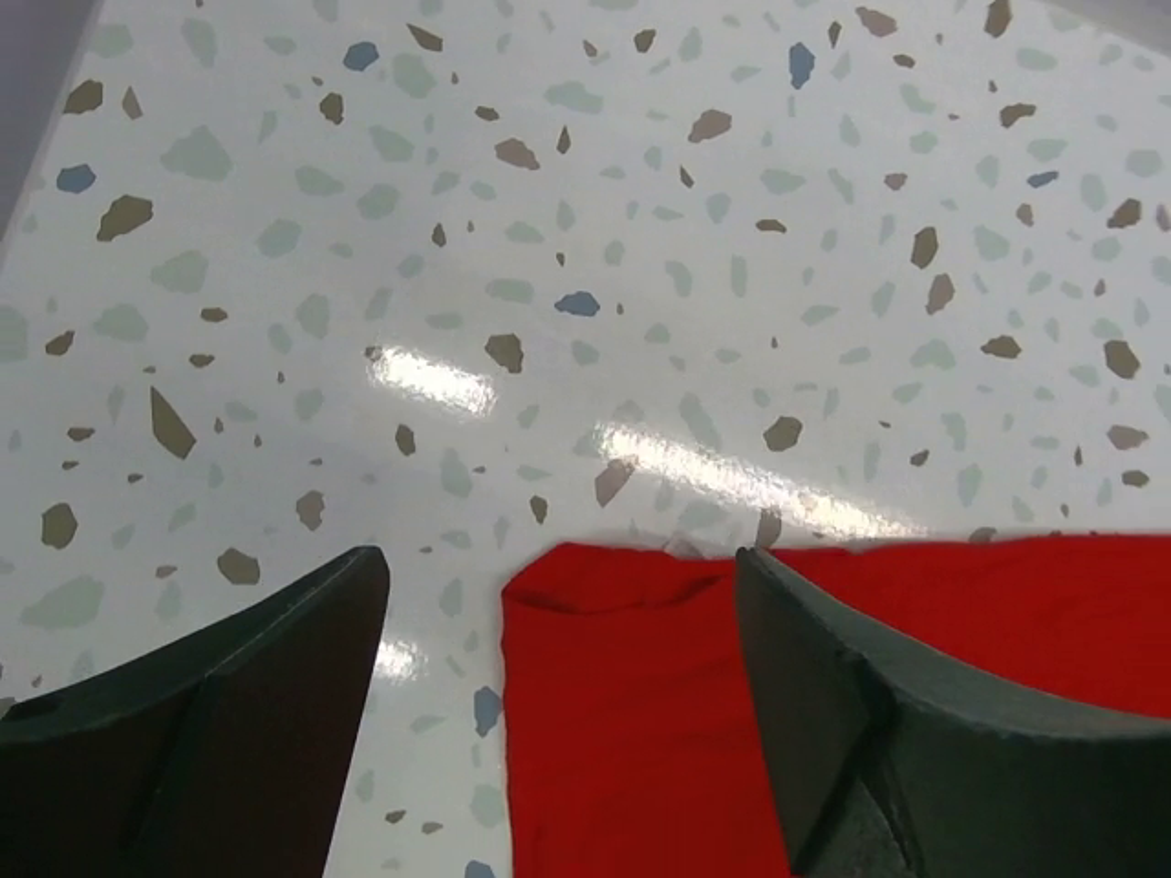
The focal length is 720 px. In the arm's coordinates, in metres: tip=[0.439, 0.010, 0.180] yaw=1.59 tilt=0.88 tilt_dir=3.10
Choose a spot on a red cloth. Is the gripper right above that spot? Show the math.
Red cloth: pixel (635, 763)
Spot straight below the gripper: (546, 515)
Offset right in the image ≈ 0.039 m
Offset up in the image ≈ -0.110 m
Image right, in the arm's axes = (cos(yaw), sin(yaw)) = (cos(1.59), sin(1.59)) = (-0.019, 1.000)
Image up, in the arm's axes = (-sin(yaw), cos(yaw)) = (-1.000, -0.019)
Move = offset right × image right + offset up × image up = 0.039 × (-0.019, 1.000) + (-0.110) × (-1.000, -0.019) = (0.109, 0.041) m
Target = tip + move = (0.439, 0.010) + (0.109, 0.041) = (0.548, 0.051) m
Length of the move = √(0.109² + 0.041²) = 0.116 m
Lined up (within 0.02 m)? 0.116 ≥ 0.02, so no
